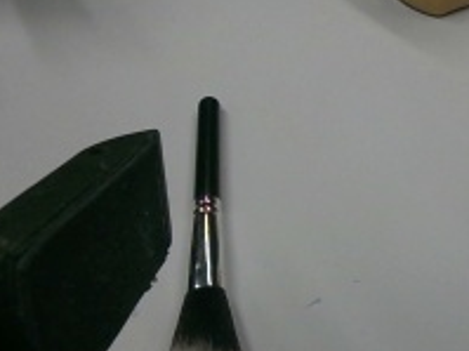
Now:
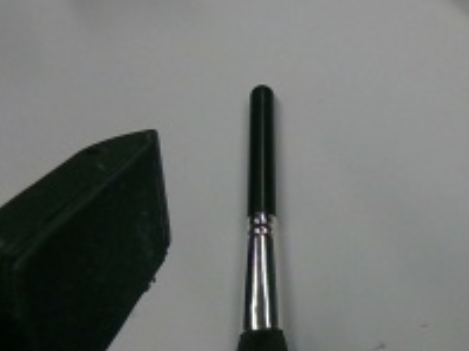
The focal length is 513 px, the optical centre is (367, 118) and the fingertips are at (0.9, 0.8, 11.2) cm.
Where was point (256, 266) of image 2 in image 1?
[200, 237]
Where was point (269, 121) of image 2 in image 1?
[215, 126]
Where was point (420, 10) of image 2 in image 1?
[354, 34]
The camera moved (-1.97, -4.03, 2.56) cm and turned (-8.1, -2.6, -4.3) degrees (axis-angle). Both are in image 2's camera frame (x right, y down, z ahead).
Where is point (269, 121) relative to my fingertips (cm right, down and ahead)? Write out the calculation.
Same point in image 1: (215, 126)
Lens distortion: small
Without the rotation = (215, 126) rotated by (8.1, 2.6, 4.3) degrees = (241, 43)
Disparity in y = 43 − 121 = -78 px
Pixels from centre = 43 − 118 = -75 px
Depth = (focal length × move down − pixels from centre × move ahead) ÷ disparity = (513 × (-4.03) − (-75) × 2.56) ÷ (-78) = (-2067.39 − (-192)) ÷ (-78) = -1875.39 ÷ (-78) = 24.0 cm
Right of the camera = (x − centre x) × depth ÷ focal length = (269 − 367) × 24.0 ÷ 513 = -4.6 cm
Down from the camera = (y − centre y) × depth ÷ focal length = (121 − 118) × 24.0 ÷ 513 = 0.1 cm
From the fingertips = (right, down, depth) − fingertips = (-4.6, 0.1, 24.0) − (0.9, 0.8, 11.2) = (-5.5, -0.7, 12.8) cm
Between the fingers? no
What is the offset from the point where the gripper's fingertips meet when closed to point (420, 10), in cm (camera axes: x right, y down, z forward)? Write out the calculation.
Same point in image 1: (354, 34)
Lens distortion: small
Without the rotation = (354, 34) rotated by (8.1, 2.6, 4.3) degrees = (387, -43)
Disparity in y = -43 − 10 = -53 px
Pixels from centre = -43 − 118 = -161 px
Depth = (focal length × move down − pixels from centre × move ahead) ÷ disparity = (513 × (-4.03) − (-161) × 2.56) ÷ (-53) = (-2067.39 − (-412.16)) ÷ (-53) = -1655.23 ÷ (-53) = 31.2 cm
Right of the camera = (x − centre x) × depth ÷ focal length = (420 − 367) × 31.2 ÷ 513 = 3.2 cm
Down from the camera = (y − centre y) × depth ÷ focal length = (10 − 118) × 31.2 ÷ 513 = -6.6 cm
From the fingertips = (right, down, depth) − fingertips = (3.2, -6.6, 31.2) − (0.9, 0.8, 11.2) = (2.3, -7.4, 20.0) cm
Between the fingers? no
